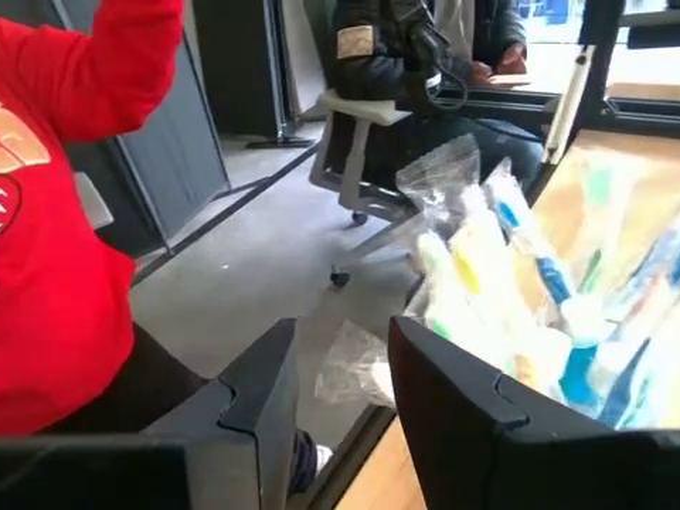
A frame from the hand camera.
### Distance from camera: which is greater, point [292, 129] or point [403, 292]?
point [292, 129]

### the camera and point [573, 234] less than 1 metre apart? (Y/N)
Y

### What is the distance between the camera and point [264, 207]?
about 2.20 metres

